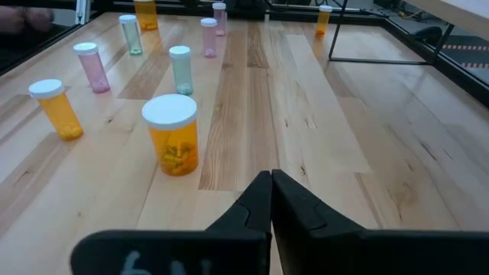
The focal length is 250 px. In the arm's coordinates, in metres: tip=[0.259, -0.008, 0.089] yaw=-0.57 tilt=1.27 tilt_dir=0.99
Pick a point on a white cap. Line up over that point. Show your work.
White cap: pixel (170, 110)
Spot straight below the gripper: below the picture
Error right in the picture ~ -0.073 m
Error up in the picture ~ 0.101 m
Picture right, in the arm's axes = (cos(yaw), sin(yaw)) = (cos(-0.57), sin(-0.57)) = (0.842, -0.540)
Picture up, in the arm's axes = (-sin(yaw), cos(yaw)) = (0.540, 0.842)
Move = error right * picture right + error up * picture up = -0.073 * (0.842, -0.540) + 0.101 * (0.540, 0.842) = (-0.007, 0.124) m
Target = tip + move = (0.259, -0.008) + (-0.007, 0.124) = (0.252, 0.116) m
Length of the move = sqrt((-0.007)**2 + 0.124**2) = 0.124 m
Lined up before the move (within 0.02 m)? 0.124 >= 0.02, so no
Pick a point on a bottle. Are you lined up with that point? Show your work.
Bottle: pixel (179, 50)
Spot straight below the gripper: below the picture
Error right in the picture ~ -0.097 m
Error up in the picture ~ 0.238 m
Picture right, in the arm's axes = (cos(yaw), sin(yaw)) = (cos(-0.57), sin(-0.57)) = (0.842, -0.540)
Picture up, in the arm's axes = (-sin(yaw), cos(yaw)) = (0.540, 0.842)
Move = error right * picture right + error up * picture up = -0.097 * (0.842, -0.540) + 0.238 * (0.540, 0.842) = (0.047, 0.253) m
Target = tip + move = (0.259, -0.008) + (0.047, 0.253) = (0.306, 0.245) m
Length of the move = sqrt(0.047**2 + 0.253**2) = 0.257 m
Lined up (within 0.02 m)? 0.257 >= 0.02, so no
